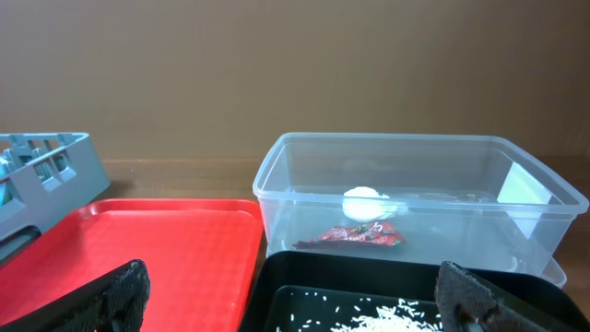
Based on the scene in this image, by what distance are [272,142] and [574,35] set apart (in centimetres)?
54.7

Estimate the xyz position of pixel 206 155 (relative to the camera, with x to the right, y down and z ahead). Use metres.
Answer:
(-0.185, -0.021, 0.650)

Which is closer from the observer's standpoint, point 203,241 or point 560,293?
point 560,293

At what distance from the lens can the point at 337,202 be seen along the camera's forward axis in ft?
0.939

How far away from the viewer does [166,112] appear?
0.617 meters

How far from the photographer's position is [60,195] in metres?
0.450

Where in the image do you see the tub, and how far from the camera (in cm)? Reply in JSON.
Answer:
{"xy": [304, 175], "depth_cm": 47.6}

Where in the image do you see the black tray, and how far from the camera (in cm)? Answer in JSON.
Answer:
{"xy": [304, 276], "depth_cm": 31.4}

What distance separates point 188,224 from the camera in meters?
0.430

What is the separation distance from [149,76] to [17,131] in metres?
0.367

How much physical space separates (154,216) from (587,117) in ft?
2.527

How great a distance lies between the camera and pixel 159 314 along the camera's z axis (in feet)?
0.973

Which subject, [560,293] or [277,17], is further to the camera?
[277,17]

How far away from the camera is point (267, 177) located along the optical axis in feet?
1.131

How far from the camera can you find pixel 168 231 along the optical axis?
1.366 ft

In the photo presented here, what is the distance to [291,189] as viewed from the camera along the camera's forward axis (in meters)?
0.477

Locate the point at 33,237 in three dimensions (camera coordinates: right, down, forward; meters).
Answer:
(-0.355, 0.099, 0.407)

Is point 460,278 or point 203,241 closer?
point 460,278

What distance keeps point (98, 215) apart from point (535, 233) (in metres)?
0.560
